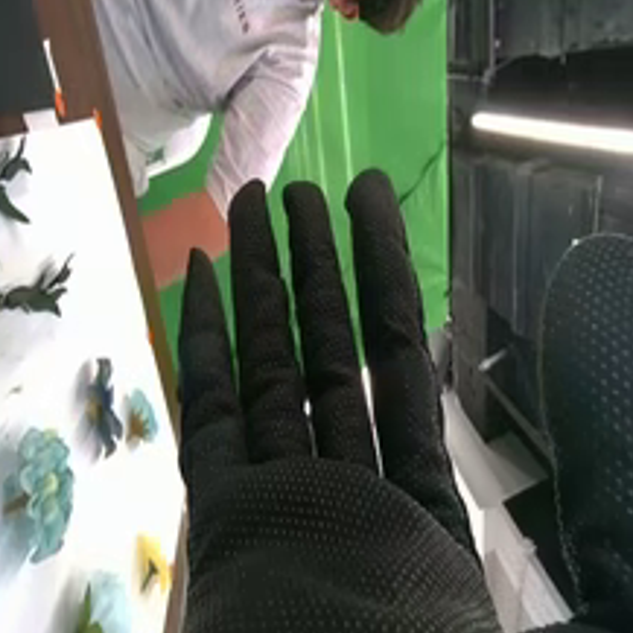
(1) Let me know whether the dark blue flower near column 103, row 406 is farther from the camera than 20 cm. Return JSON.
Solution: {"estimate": true}
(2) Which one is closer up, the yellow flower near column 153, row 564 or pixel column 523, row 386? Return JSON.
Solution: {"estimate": "yellow flower near column 153, row 564"}
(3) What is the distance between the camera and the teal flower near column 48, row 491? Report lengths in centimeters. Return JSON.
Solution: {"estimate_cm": 18.2}
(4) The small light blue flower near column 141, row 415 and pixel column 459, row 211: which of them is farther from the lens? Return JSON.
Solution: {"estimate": "pixel column 459, row 211"}
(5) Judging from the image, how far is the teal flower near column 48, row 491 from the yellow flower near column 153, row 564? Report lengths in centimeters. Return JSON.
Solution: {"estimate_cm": 17.3}
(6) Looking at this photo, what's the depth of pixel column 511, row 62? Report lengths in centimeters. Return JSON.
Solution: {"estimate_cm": 187.9}
